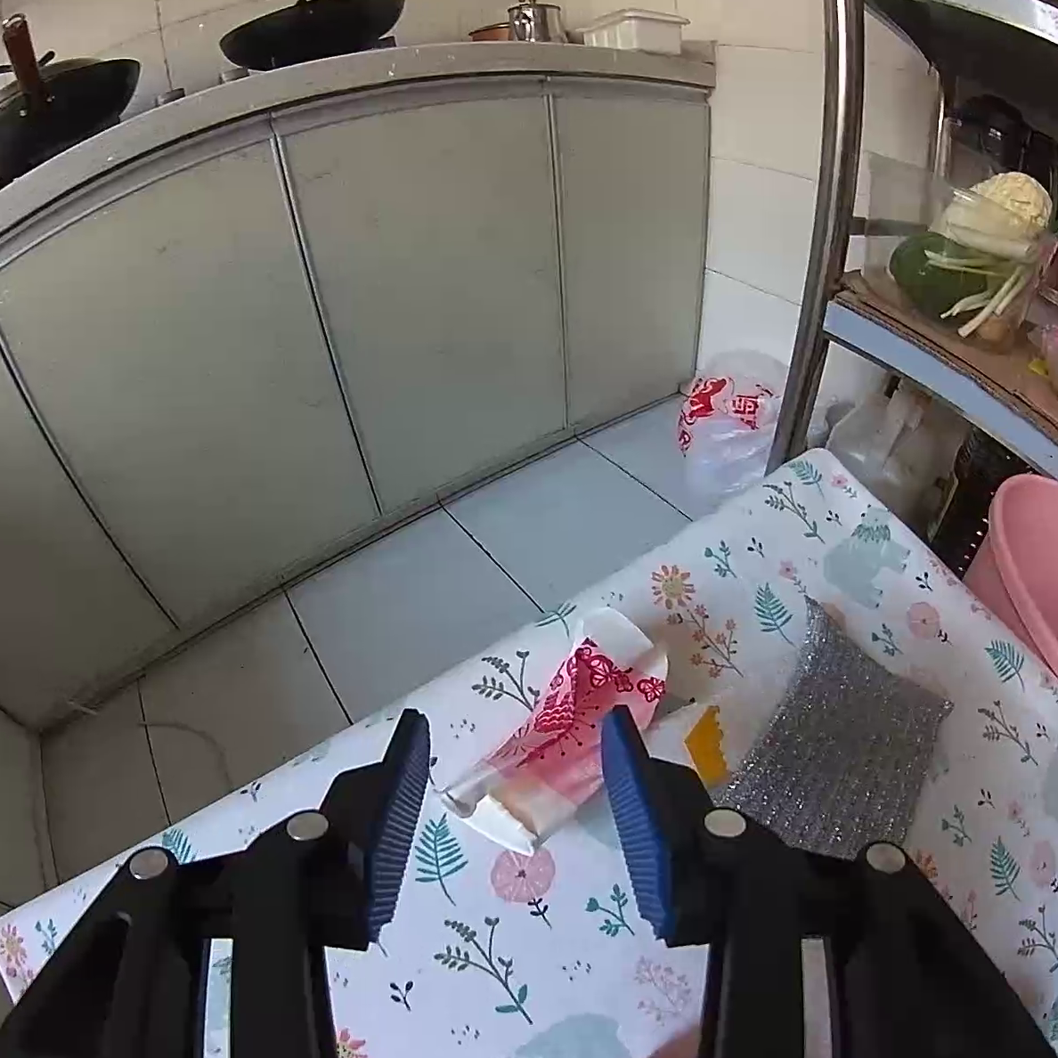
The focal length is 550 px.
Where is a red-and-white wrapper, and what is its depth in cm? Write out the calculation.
Position in the image: (567, 728)
Edge pixels: (483, 833), (648, 637)
Apparent size = √((648 − 483)² + (833 − 637)²) = 256 px
True size ≈ 8.0 cm
Distance from the camera = focal length × true size ÷ apparent size = 550 × 8.0 ÷ 256 = 17.2 cm
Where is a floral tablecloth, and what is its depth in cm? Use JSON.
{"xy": [861, 550], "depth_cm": 24.9}
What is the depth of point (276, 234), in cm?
51.8
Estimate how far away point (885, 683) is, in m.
0.195
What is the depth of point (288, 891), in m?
0.063
